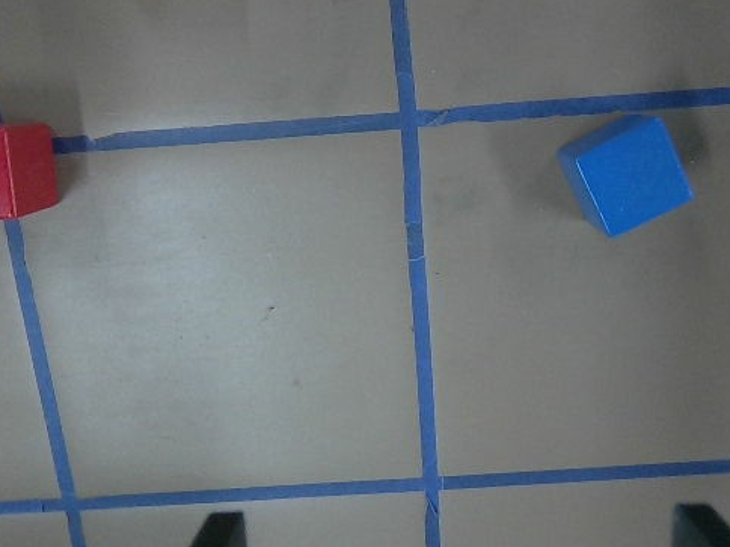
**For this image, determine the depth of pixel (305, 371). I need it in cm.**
Maybe 45.5 cm.

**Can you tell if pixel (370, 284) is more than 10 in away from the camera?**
yes

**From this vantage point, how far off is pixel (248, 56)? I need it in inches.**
That's 16.1 in.

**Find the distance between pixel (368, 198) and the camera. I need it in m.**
Roughly 0.424 m from the viewpoint.

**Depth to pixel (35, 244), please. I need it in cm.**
That's 44.6 cm.

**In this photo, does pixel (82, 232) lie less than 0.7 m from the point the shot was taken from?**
yes

